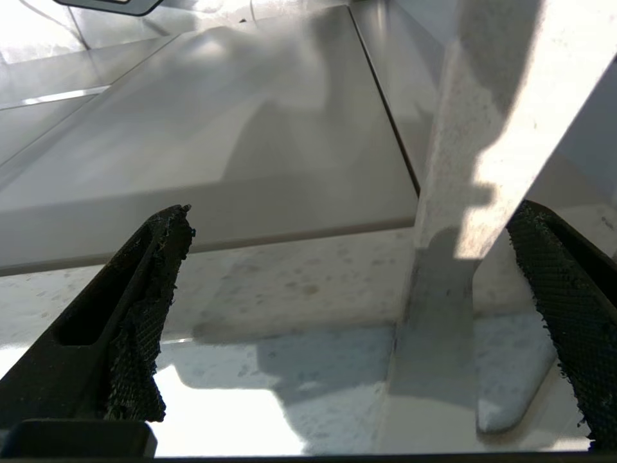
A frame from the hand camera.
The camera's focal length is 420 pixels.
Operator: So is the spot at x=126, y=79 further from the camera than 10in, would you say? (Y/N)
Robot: Y
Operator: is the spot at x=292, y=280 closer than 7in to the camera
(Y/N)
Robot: Y
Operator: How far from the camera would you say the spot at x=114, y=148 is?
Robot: around 12.7in
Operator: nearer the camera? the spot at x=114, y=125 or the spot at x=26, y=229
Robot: the spot at x=26, y=229
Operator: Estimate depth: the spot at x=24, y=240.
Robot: around 8.9in
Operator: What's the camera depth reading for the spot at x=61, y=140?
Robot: around 14.5in
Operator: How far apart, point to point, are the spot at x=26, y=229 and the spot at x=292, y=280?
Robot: around 7.7in
